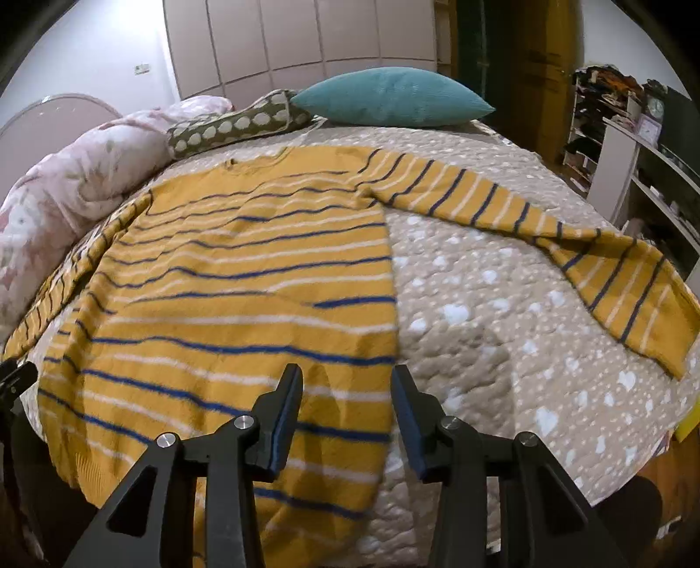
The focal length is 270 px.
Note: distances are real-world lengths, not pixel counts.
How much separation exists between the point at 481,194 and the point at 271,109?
0.516 m

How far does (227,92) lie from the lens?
1.571 m

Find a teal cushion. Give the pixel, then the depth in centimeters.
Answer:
(389,98), 43.1 centimeters

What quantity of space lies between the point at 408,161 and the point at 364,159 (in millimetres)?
64

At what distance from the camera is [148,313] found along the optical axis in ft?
0.587

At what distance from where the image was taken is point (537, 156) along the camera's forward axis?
1.167 feet

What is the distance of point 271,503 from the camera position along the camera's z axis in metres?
0.105

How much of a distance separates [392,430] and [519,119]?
3.186m

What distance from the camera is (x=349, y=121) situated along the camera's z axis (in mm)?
495

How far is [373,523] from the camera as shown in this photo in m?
0.103

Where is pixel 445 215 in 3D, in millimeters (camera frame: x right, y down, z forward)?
(96, -83, 237)

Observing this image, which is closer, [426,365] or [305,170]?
[426,365]

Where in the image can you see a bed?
[489,306]

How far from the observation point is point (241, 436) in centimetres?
7.0

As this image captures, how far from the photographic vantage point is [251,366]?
14.9cm

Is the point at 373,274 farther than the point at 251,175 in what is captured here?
No

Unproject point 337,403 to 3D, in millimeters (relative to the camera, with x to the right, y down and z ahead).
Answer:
(-5, 54, 135)

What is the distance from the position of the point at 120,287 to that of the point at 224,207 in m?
0.165

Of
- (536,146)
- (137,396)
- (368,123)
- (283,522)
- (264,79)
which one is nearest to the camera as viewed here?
(283,522)
